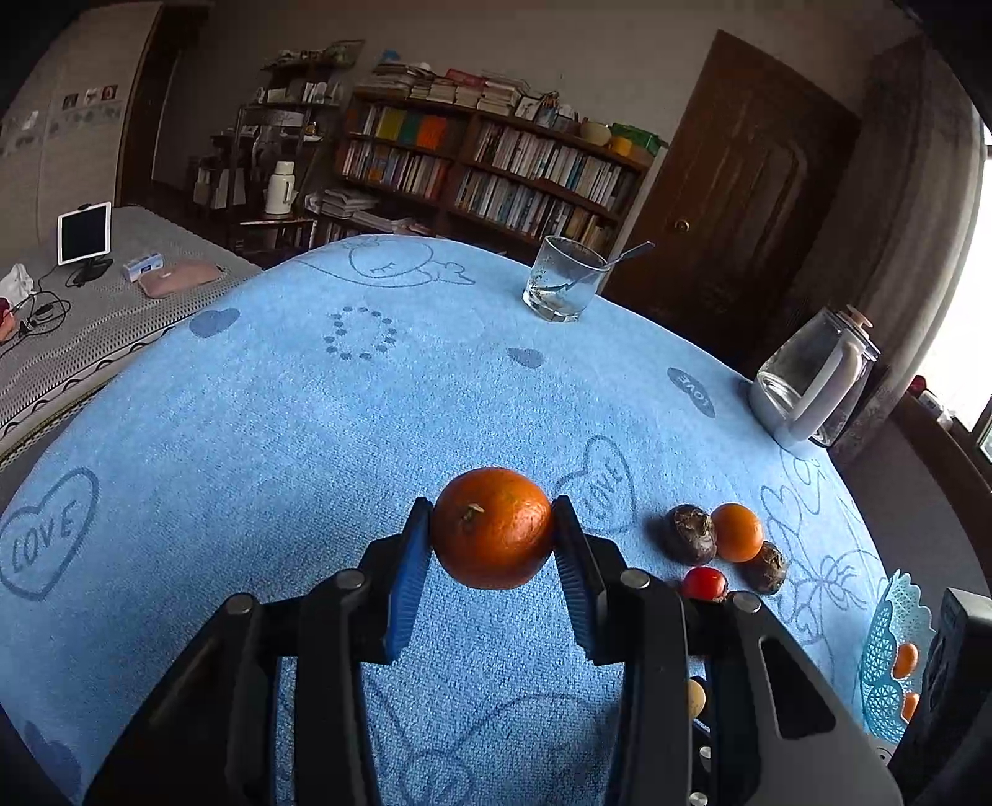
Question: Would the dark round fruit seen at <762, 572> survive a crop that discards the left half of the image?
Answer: yes

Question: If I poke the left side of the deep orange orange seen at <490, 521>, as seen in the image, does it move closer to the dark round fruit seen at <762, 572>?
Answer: yes

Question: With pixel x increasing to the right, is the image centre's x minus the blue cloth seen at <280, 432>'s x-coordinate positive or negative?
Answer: positive

